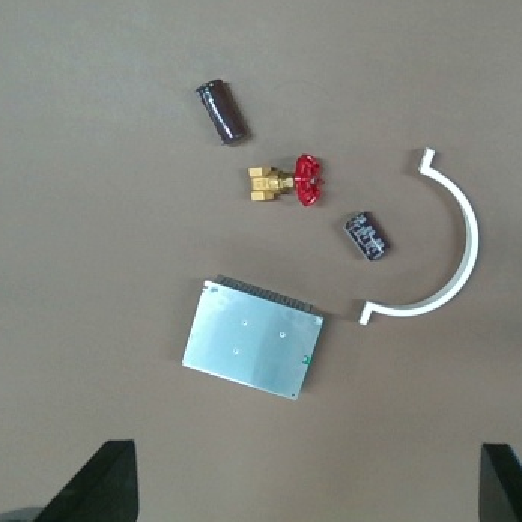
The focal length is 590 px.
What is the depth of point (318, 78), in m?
0.604
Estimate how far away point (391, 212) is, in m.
0.629
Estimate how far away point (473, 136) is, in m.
0.613
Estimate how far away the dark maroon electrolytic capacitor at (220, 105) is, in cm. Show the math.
Real size ≈ 6.5 cm
Edges: (208, 81), (238, 140)
Apparent size = √((238 - 208)² + (140 - 81)²) = 66 px
Depth = focal length · real size / apparent size = 590 · 6.5 / 66 = 58.1 cm
